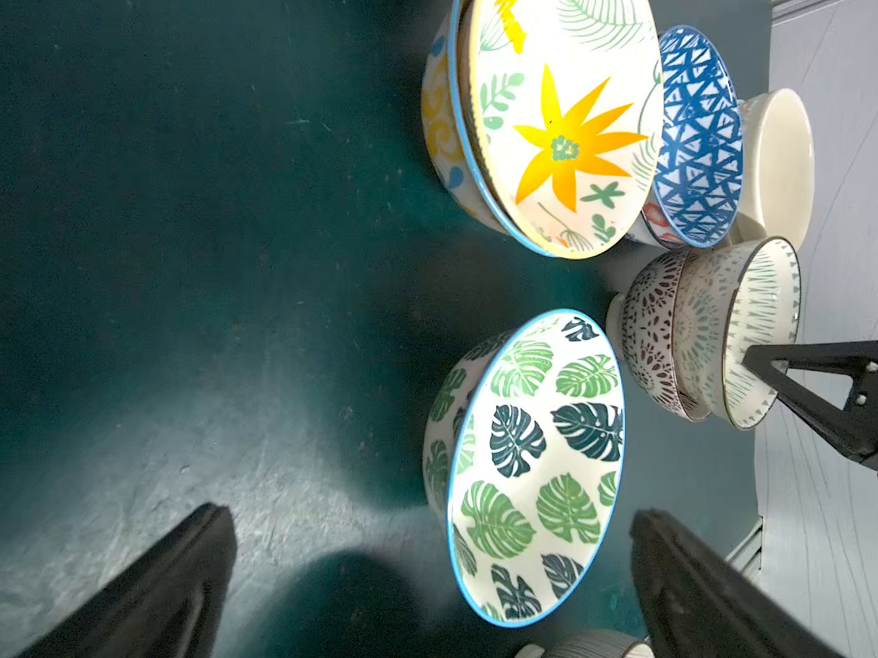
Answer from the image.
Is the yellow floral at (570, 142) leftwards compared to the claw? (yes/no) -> no
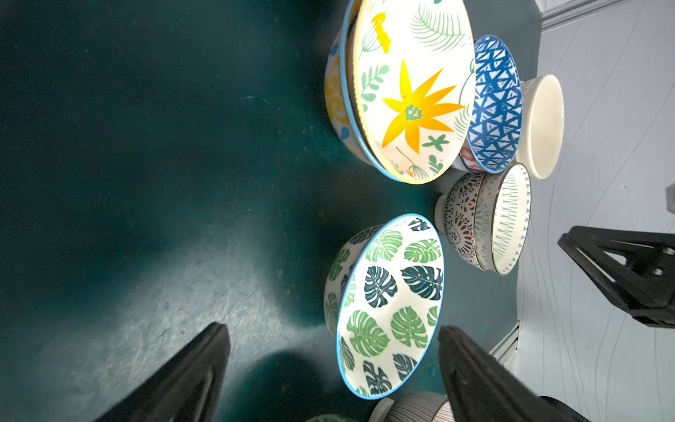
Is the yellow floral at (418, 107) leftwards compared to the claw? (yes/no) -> no
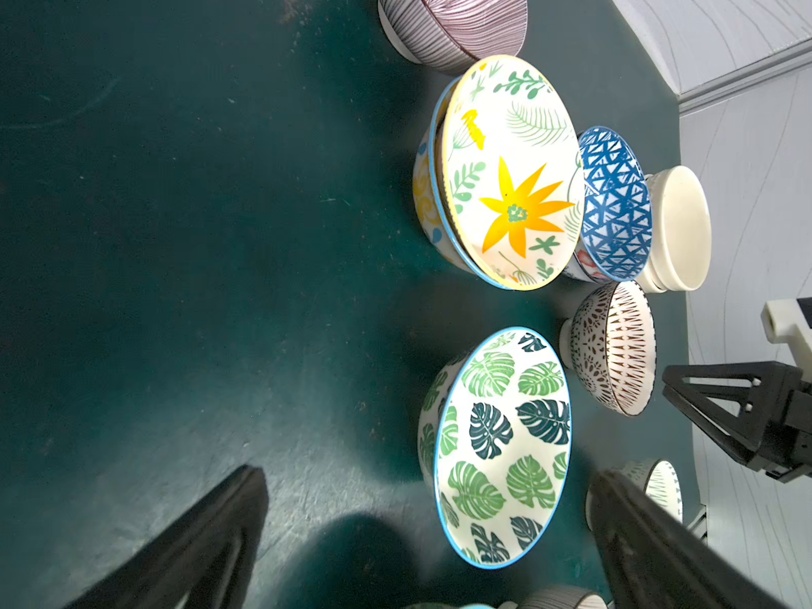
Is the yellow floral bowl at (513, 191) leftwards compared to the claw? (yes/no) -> no
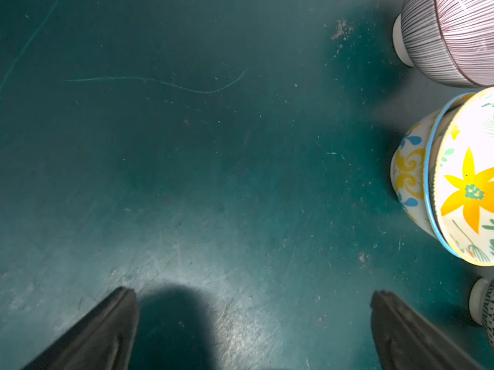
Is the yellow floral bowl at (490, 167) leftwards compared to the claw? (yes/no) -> no
